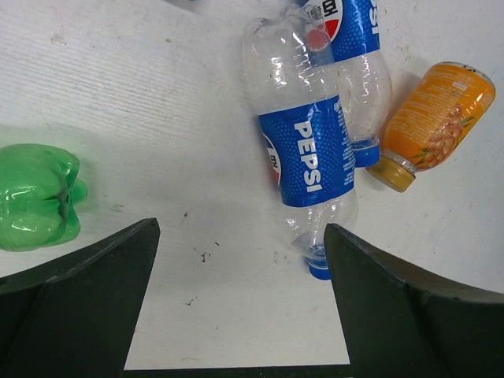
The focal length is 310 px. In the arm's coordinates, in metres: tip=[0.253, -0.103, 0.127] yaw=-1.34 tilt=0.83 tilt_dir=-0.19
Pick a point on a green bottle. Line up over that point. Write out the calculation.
Green bottle: pixel (41, 187)
Where the gripper would land: (189, 193)
Offset right in the image ~ -0.090 m
Offset up in the image ~ 0.018 m
Image right, in the arm's axes = (cos(yaw), sin(yaw)) = (cos(-1.34), sin(-1.34)) = (0.229, -0.973)
Image up, in the arm's axes = (-sin(yaw), cos(yaw)) = (0.973, 0.229)
Move = offset right * image right + offset up * image up = -0.090 * (0.229, -0.973) + 0.018 * (0.973, 0.229) = (-0.003, 0.092) m
New position = tip + move = (0.253, -0.103) + (-0.003, 0.092) = (0.250, -0.011) m
Distance to move = sqrt((-0.003)**2 + 0.092**2) = 0.092 m
Lined up before moving (within 0.02 m)? 0.092 >= 0.02, so no
